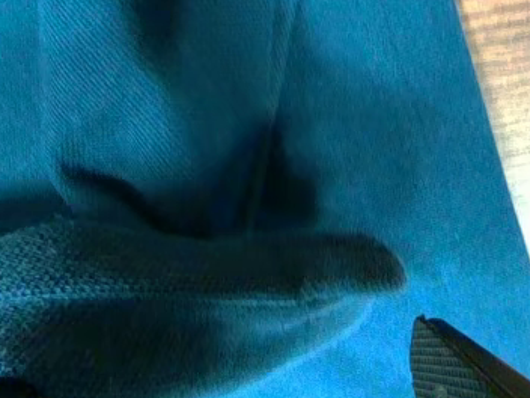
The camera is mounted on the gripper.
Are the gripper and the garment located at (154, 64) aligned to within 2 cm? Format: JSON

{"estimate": false}

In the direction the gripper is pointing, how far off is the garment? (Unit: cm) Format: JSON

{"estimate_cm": 4.8}

